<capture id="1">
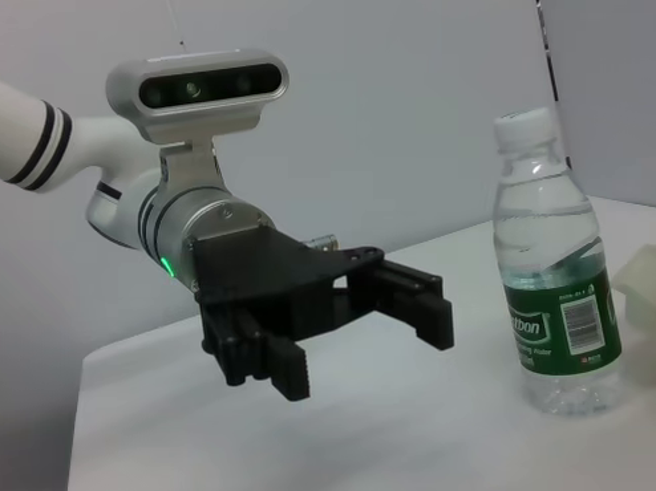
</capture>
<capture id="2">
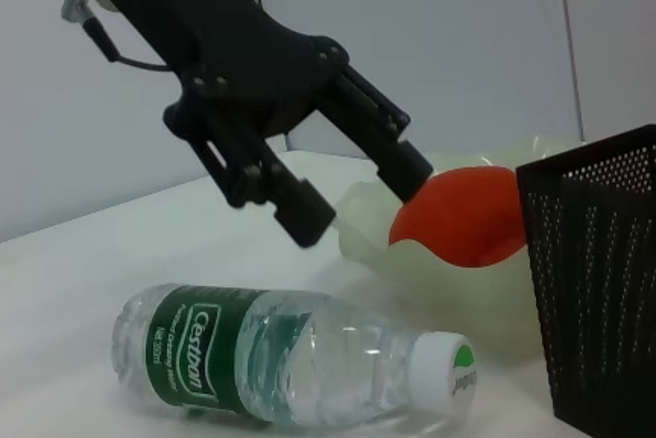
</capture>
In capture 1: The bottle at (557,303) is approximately 0.059 m in width.
